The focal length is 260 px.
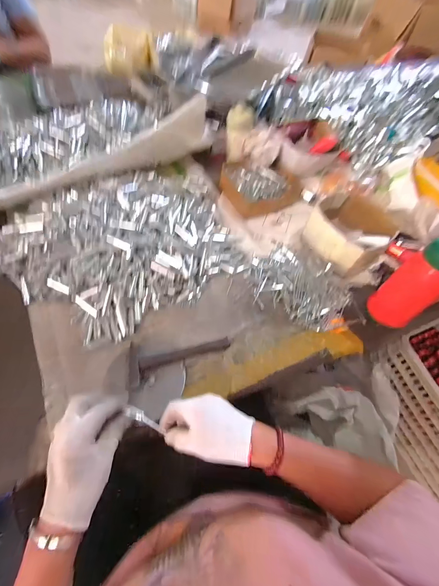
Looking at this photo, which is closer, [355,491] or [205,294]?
[355,491]

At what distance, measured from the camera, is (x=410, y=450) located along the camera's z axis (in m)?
0.898

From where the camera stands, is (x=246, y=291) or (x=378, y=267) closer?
(x=246, y=291)

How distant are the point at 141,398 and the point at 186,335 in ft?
0.432

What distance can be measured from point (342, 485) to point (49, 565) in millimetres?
352

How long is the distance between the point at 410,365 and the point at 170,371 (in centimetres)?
77.6

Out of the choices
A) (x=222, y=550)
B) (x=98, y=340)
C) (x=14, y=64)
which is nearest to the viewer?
(x=222, y=550)

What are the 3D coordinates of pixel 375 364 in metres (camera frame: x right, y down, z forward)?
(0.401, 0.183, 0.667)

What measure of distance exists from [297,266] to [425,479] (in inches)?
36.23

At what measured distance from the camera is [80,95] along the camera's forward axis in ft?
3.194

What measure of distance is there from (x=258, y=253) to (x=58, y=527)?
539 mm

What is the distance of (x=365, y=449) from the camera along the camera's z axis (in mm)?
664

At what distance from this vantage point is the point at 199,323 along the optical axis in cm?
50.2

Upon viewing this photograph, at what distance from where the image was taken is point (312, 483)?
14.32 inches

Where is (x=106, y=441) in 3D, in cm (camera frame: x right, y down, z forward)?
(-15.0, 19.7, 34.2)

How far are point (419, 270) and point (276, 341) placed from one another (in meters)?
0.267

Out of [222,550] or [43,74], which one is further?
[43,74]

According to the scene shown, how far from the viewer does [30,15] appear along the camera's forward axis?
1.002m

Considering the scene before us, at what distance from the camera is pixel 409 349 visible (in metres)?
0.800

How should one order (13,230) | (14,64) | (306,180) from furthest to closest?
1. (14,64)
2. (306,180)
3. (13,230)

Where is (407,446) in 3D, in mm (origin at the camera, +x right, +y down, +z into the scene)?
(656, 534, 902)

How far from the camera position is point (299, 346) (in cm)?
48.1

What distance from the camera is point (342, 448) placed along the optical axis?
686mm
